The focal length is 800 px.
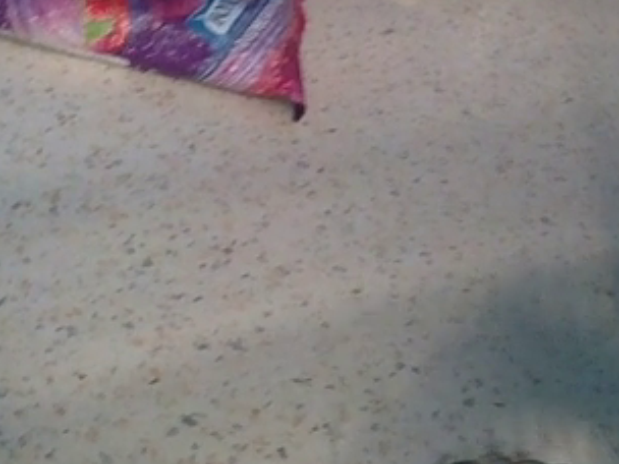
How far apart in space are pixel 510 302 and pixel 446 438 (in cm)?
7.2

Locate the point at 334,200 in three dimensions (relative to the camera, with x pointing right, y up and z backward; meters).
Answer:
(0.010, 0.012, -0.312)

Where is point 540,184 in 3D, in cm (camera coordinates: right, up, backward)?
(10.6, 2.2, -36.2)

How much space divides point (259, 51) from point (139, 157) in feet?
0.224

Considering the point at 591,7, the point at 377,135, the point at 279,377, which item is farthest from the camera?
the point at 591,7

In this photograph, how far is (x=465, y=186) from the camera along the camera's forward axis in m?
0.343

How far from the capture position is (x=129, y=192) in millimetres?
281

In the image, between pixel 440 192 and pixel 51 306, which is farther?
pixel 440 192

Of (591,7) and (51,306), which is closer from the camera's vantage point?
(51,306)

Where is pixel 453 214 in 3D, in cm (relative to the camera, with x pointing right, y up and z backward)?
(6.0, 0.7, -32.9)

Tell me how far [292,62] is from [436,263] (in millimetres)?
102

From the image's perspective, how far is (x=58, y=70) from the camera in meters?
0.309

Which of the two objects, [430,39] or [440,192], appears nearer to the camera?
[440,192]

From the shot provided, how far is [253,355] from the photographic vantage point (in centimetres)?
25.5

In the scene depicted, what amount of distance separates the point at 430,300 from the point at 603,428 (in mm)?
76

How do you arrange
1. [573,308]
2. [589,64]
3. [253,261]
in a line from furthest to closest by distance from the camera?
1. [589,64]
2. [573,308]
3. [253,261]

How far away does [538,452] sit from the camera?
266mm

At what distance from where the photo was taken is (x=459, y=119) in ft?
1.229

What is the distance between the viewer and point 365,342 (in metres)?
0.273

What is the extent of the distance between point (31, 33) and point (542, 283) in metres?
0.223

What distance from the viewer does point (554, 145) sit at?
0.386 m

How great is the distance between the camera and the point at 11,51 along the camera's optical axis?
1.008ft

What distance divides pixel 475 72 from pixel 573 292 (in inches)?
5.39
